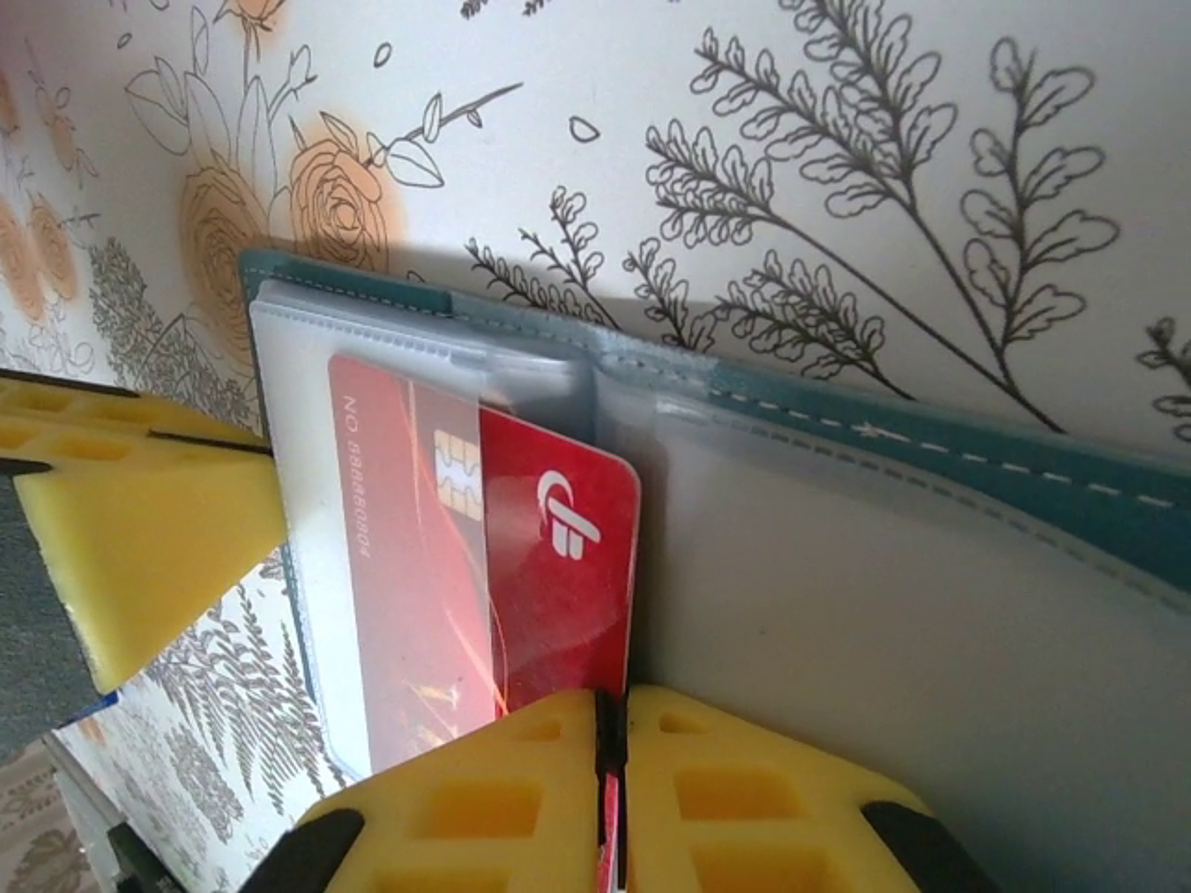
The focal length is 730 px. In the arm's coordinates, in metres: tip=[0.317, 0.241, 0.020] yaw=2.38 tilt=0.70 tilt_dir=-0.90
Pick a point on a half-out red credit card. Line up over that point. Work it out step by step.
Half-out red credit card: pixel (499, 570)
Going straight down, the gripper lands at: (654, 685)
Gap right in the image ≈ -0.014 m
Gap up in the image ≈ 0.018 m
Image right, in the arm's axes = (cos(yaw), sin(yaw)) = (cos(2.38), sin(2.38)) = (-0.724, 0.690)
Image up, in the arm's axes = (-sin(yaw), cos(yaw)) = (-0.690, -0.724)
Move = gap right * image right + gap up * image up = -0.014 * (-0.724, 0.690) + 0.018 * (-0.690, -0.724) = (-0.002, -0.023) m
Target = tip + move = (0.317, 0.241) + (-0.002, -0.023) = (0.315, 0.218) m
Distance to move = sqrt((-0.002)^2 + (-0.023)^2) = 0.023 m
Lined up to begin with (within 0.02 m)? 0.023 >= 0.02, so no
